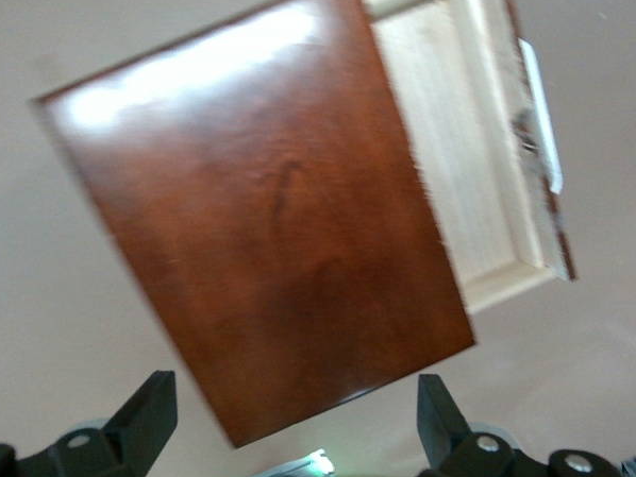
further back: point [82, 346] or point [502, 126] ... point [82, 346]
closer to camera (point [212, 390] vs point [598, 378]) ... point [212, 390]
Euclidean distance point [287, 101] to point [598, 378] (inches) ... 27.5
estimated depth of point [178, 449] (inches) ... 24.4
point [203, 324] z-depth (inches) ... 13.9
